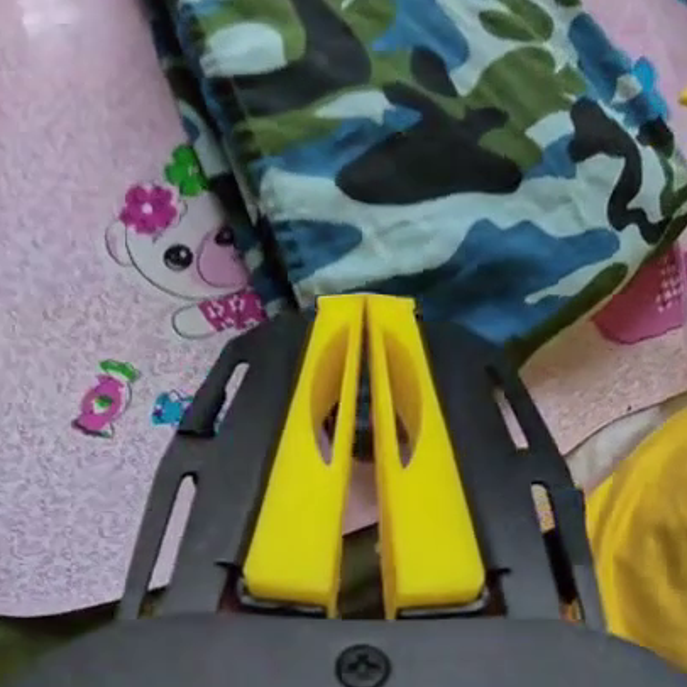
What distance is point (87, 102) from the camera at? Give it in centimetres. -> 26.8 centimetres
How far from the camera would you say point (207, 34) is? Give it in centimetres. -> 22.6 centimetres
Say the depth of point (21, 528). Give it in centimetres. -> 23.7 centimetres
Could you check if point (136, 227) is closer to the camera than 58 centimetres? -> yes
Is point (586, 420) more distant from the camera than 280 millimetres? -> yes
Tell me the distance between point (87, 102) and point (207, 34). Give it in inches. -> 4.2 inches
